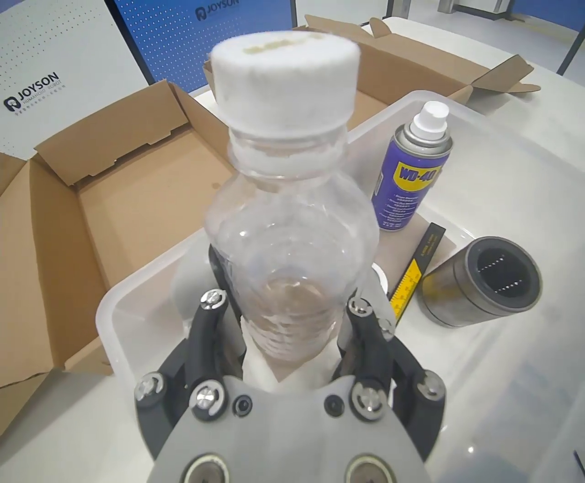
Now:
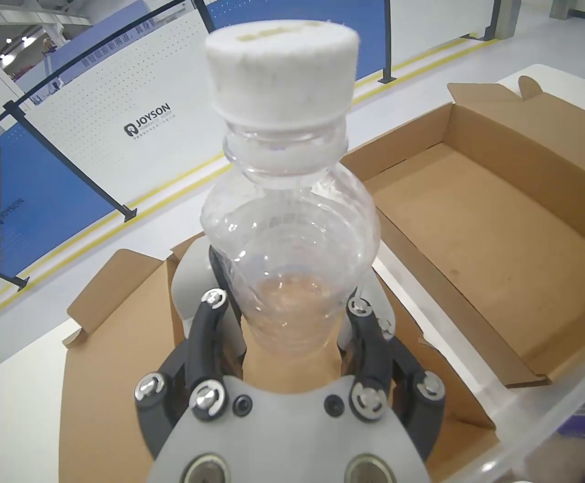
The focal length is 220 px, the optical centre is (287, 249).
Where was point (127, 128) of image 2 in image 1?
[7, 102]
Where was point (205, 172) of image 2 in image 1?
hidden
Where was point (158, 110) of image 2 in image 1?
[44, 79]
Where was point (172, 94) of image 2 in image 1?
[62, 62]
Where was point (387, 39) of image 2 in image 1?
[293, 22]
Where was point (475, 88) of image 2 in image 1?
[329, 22]
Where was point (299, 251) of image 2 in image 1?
moved
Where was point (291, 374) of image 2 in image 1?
[165, 238]
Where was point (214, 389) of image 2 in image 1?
on the gripper
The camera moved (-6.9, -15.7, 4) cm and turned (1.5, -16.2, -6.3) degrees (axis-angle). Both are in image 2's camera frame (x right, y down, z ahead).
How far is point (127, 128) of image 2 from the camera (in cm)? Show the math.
In image 1: (7, 102)
Lens distortion: too large to triangulate
Depth by eye ≈ 161.1 cm
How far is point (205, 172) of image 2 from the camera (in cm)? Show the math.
In image 1: hidden, so can't triangulate
Depth by eye ≈ 204.7 cm
